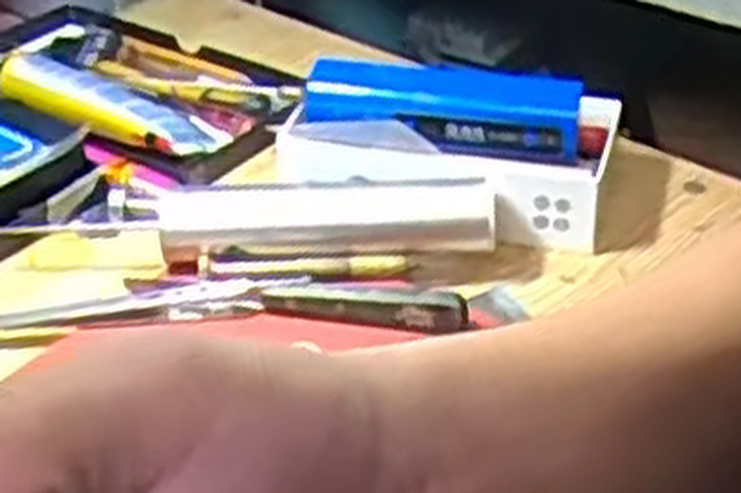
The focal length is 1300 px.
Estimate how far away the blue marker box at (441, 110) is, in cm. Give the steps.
Edges: (303, 93), (579, 126)
True span ≈ 13.4 cm
Span in pixels = √((579 − 303)² + (126 − 93)²) = 278 px
Distance from the camera = focal length × true span ÷ span in pixels = 1300 × 13.4 ÷ 278 = 62.7 cm
